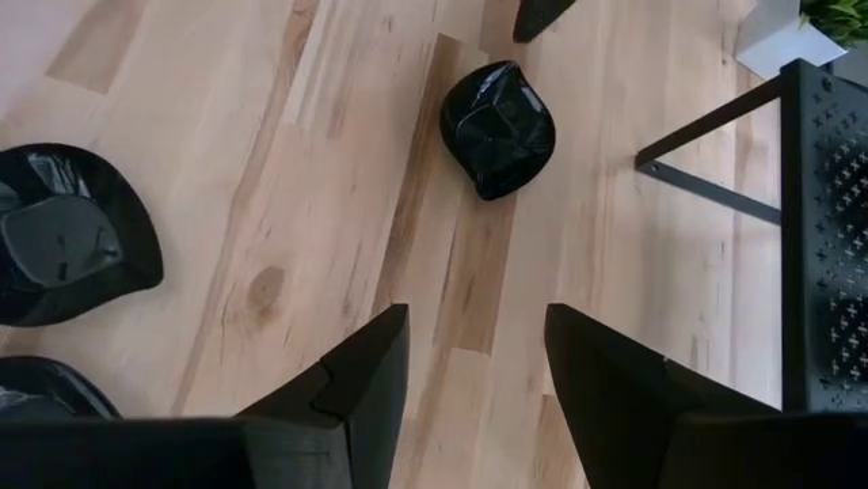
fingertips to the glossy black leaf-shaped mini plate at [79, 245] (inches): 9.6
